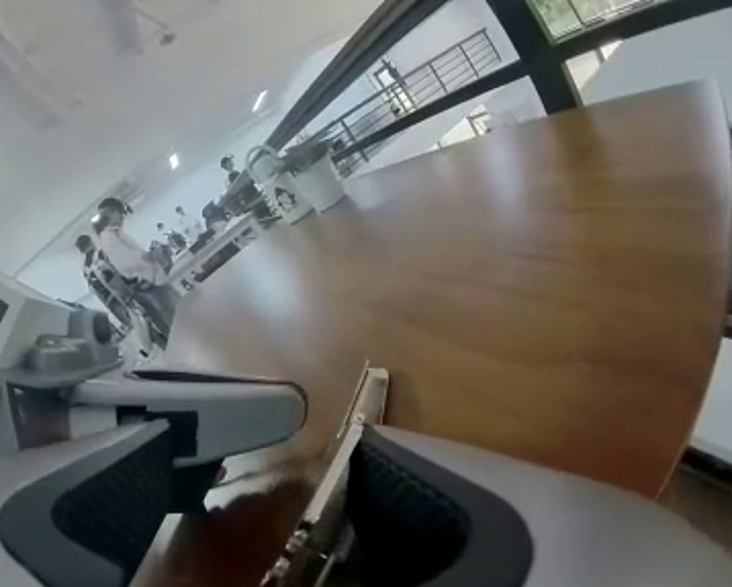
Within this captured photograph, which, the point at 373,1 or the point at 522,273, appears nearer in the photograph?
the point at 522,273

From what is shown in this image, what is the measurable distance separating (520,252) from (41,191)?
15.931ft

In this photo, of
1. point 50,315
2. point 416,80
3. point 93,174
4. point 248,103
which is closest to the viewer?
point 50,315

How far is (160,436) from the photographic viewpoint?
0.246ft

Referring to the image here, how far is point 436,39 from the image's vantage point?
4.568 metres

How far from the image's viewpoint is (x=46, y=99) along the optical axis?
1828mm

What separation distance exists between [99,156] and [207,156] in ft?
4.992

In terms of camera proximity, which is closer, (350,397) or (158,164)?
(350,397)

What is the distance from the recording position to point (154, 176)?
3345 millimetres

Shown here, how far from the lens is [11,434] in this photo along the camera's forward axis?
0.059 metres

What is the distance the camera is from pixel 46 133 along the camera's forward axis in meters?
2.107

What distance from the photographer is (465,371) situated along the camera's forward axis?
156mm

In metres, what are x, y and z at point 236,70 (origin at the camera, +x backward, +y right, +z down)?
(-3.340, -1.565, -3.064)

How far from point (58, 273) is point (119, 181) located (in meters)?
1.691

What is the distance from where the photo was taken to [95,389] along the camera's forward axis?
0.263 feet

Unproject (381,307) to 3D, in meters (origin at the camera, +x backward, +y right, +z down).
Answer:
(-0.239, 0.012, 0.011)

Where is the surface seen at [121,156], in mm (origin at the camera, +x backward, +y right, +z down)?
(-2936, -3071, -1828)

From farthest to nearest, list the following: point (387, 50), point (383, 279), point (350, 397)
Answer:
1. point (387, 50)
2. point (383, 279)
3. point (350, 397)

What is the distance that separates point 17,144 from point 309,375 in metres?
4.759

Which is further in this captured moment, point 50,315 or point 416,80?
point 416,80

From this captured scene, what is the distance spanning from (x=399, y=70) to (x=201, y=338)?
19.157 feet

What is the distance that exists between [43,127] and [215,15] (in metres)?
2.678

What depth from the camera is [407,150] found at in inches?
184.76
